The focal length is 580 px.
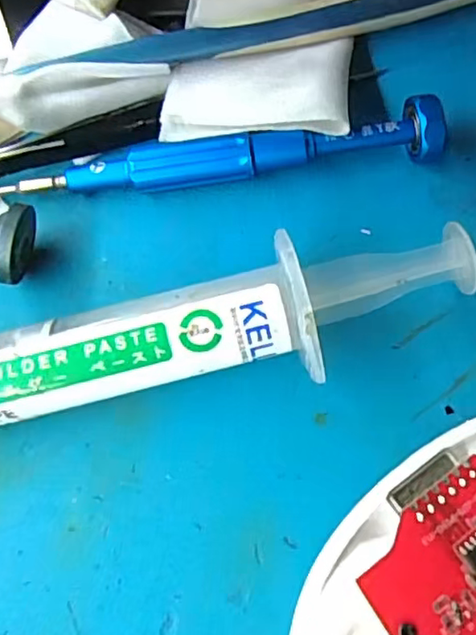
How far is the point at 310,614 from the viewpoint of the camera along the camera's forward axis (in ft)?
0.360

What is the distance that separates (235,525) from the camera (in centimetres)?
12.2

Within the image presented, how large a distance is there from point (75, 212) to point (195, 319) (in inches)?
2.12

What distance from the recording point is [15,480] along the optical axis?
12.8 cm

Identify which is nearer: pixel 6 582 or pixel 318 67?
pixel 6 582

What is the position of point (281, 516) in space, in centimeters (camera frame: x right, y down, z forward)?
(0.9, 3.8, 12.2)

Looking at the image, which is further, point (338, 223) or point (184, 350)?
point (338, 223)

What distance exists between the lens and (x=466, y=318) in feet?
0.426

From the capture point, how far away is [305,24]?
0.146m

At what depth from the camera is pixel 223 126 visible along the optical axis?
0.457 feet

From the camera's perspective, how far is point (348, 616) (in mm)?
107

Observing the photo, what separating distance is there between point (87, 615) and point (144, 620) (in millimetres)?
11

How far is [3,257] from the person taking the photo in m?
0.131

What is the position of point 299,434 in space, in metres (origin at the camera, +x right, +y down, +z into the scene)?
(0.013, 0.023, 0.126)

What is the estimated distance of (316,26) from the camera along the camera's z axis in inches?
5.78

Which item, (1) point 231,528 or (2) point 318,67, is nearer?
(1) point 231,528

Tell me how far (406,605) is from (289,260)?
0.062 meters

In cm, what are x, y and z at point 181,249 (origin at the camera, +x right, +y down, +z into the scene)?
(-1.3, -1.7, 14.3)

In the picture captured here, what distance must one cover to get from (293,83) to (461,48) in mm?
55

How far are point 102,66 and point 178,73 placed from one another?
1.9 cm

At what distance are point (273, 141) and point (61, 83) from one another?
0.174 feet
